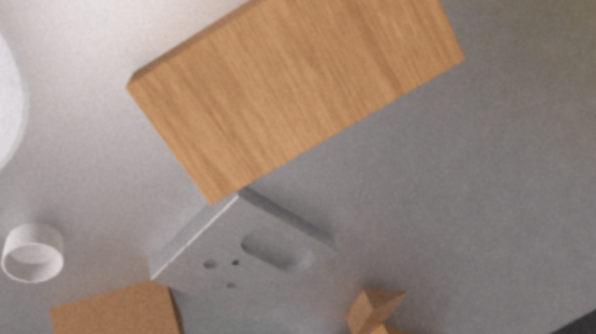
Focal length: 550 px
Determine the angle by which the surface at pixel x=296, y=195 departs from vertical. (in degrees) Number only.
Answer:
90
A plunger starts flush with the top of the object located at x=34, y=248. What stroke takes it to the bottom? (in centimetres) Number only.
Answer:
1.5
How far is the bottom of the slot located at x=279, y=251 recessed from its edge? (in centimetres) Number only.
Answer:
0.9
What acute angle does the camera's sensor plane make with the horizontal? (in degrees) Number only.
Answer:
43
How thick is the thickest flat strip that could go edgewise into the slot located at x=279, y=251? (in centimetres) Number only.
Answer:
2.9
